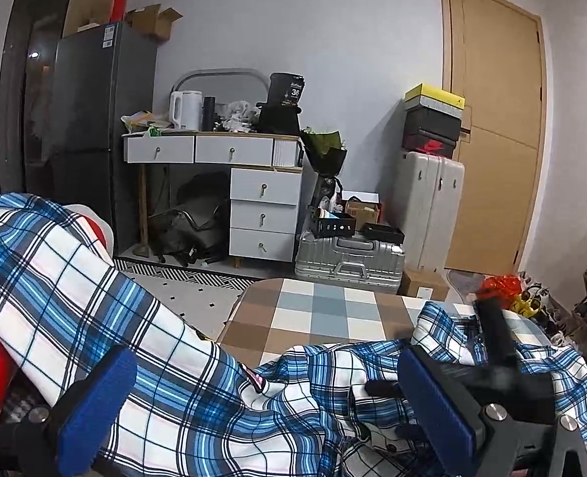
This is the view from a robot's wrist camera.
Which of the white drawer desk at (236, 180) or the checked table at (316, 315) is the shorter distance from the camera?
the checked table

What distance is there between the white drawer desk at (236, 180) and the checked table at (316, 315)? Round it.
4ft

Report the depth value at point (249, 13). Round it.
5ft

The wooden door at (496, 135) is less than 10ft from camera, true? (Y/N)
Y

